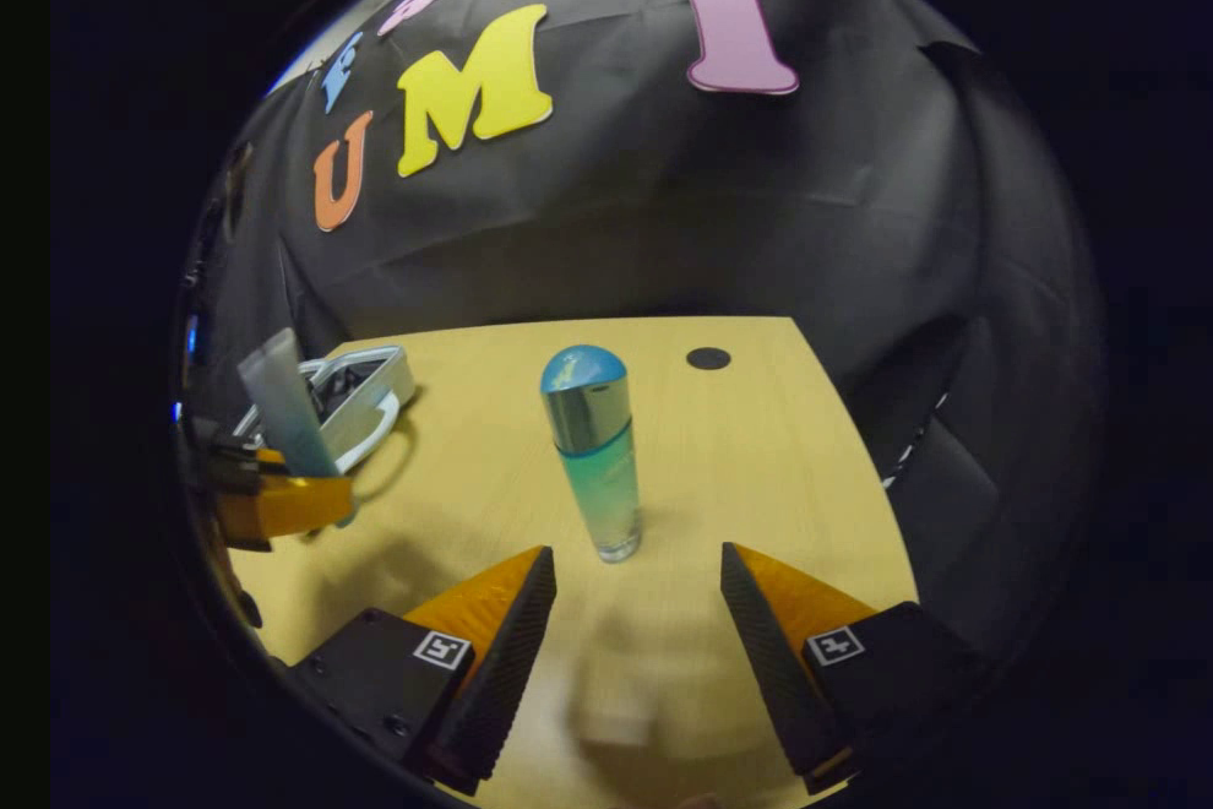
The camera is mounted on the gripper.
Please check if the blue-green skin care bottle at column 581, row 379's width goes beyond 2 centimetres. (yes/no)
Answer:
Yes
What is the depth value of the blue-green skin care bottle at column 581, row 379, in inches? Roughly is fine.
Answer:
6 inches
